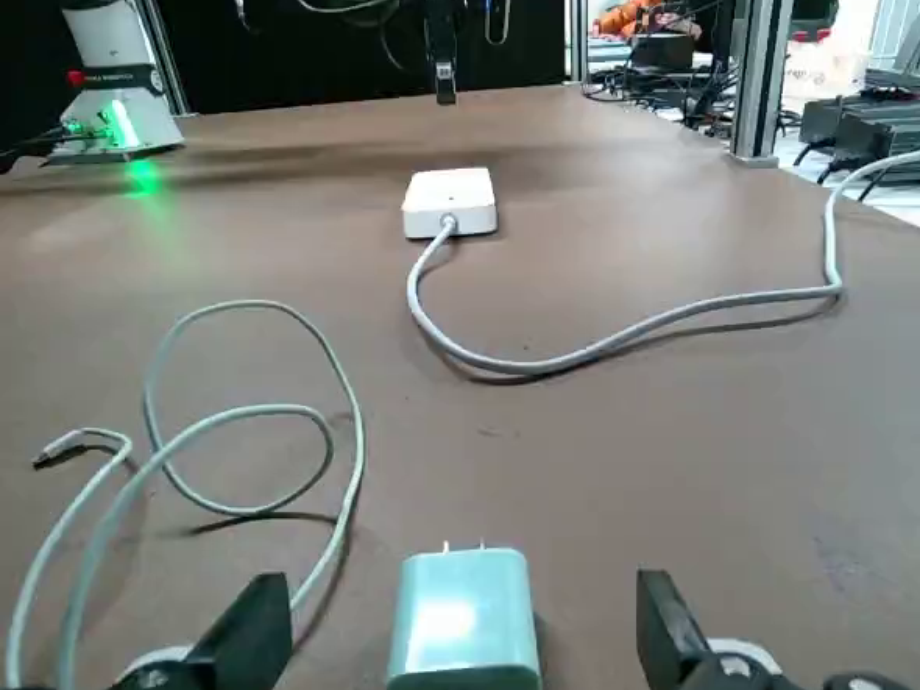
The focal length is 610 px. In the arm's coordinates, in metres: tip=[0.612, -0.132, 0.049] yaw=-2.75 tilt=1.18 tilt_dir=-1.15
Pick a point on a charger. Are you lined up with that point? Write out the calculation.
Charger: at (467, 637)
Where the gripper would land, going straight down: (475, 633)
Error right in the image ≈ -0.003 m
Error up in the image ≈ -0.001 m
Image right, in the arm's axes = (cos(yaw), sin(yaw)) = (cos(-2.75), sin(-2.75)) = (-0.924, -0.382)
Image up, in the arm's axes = (-sin(yaw), cos(yaw)) = (0.382, -0.924)
Move = error right · image right + error up · image up = -0.003 · (-0.924, -0.382) + (-0.001) · (0.382, -0.924) = (0.002, 0.002) m
New position = tip + move = (0.612, -0.132) + (0.002, 0.002) = (0.614, -0.130) m
Length of the move = √(0.002² + 0.002²) = 0.003 m
Lined up (within 0.02 m)? 0.003 < 0.02, so yes
